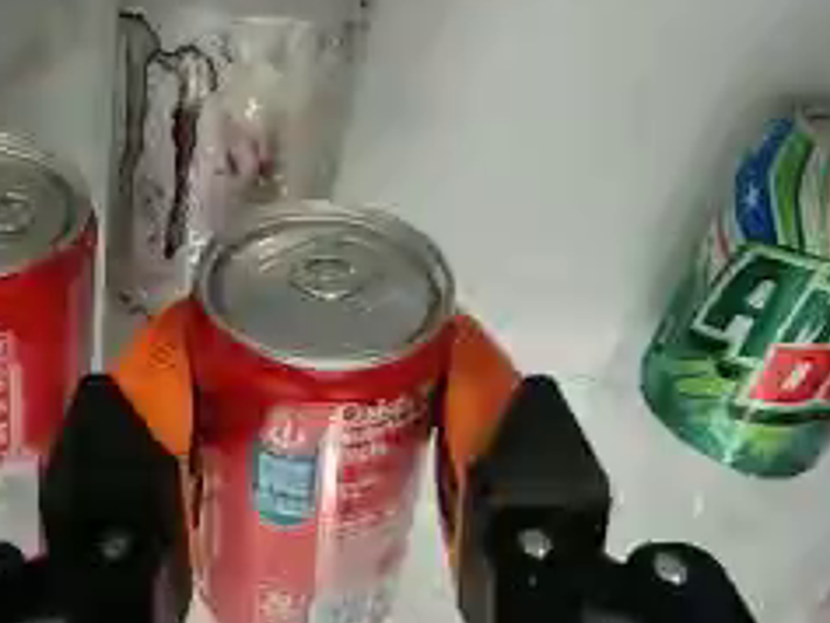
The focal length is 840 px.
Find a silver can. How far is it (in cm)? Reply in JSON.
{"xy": [239, 85], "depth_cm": 19.9}
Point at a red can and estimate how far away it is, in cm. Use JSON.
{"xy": [320, 456], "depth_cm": 12.8}
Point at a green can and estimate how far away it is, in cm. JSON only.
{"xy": [817, 278], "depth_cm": 24.3}
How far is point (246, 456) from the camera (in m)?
0.131
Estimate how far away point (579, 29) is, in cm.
27.7
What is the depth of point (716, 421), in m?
0.279
